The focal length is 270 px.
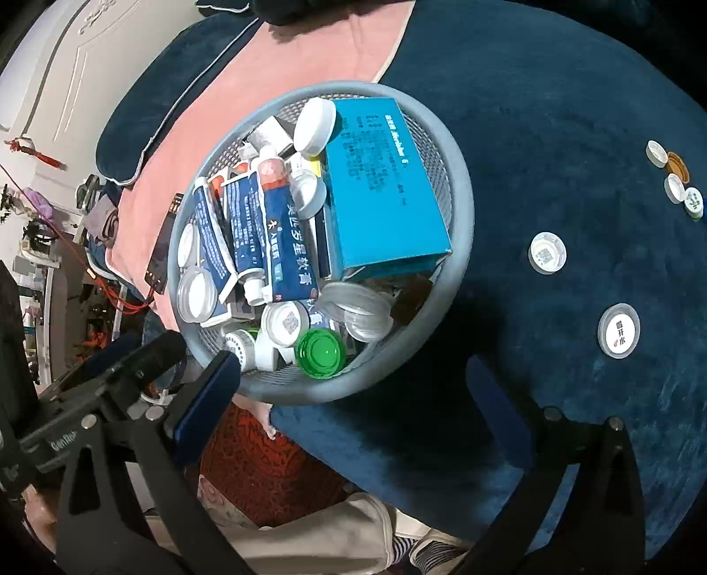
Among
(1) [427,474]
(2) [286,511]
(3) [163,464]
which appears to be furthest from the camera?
(2) [286,511]

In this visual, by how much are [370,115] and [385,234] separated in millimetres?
88

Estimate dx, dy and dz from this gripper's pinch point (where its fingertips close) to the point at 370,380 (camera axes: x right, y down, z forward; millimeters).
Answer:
(9, 15, 8)

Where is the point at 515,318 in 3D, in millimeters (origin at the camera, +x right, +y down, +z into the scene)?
(117, 25, 167)

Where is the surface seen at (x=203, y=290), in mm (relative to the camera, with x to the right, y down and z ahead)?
(-103, 5, 170)

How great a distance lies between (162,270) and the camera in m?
0.342

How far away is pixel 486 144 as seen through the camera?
20.1cm

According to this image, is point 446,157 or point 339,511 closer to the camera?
point 446,157

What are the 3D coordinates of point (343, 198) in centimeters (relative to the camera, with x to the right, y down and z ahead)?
(-0.4, -4.3, 13.6)

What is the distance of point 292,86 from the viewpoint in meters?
0.322

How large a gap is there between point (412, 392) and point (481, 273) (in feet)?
0.334

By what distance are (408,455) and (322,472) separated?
69.2cm

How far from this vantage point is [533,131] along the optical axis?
0.603 feet

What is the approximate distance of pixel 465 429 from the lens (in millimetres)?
164

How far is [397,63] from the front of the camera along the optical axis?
0.265m

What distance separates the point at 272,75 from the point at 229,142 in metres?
0.253

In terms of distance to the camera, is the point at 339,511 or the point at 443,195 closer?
the point at 443,195

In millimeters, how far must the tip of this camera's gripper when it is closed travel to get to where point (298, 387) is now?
46

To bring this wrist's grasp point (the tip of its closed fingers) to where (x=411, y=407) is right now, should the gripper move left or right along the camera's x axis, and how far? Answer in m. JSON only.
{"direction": "right", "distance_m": 0.044}

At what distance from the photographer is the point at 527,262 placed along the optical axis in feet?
0.560

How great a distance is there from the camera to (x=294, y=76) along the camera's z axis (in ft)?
1.079

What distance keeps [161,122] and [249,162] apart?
46.2 cm

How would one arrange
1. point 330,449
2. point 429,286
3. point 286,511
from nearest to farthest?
point 429,286, point 330,449, point 286,511

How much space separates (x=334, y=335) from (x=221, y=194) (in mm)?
137

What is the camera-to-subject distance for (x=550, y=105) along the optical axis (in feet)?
0.584

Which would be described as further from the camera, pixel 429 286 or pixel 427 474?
pixel 427 474

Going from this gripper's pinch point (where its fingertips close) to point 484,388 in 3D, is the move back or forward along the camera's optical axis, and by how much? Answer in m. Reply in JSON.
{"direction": "back", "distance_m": 0.041}
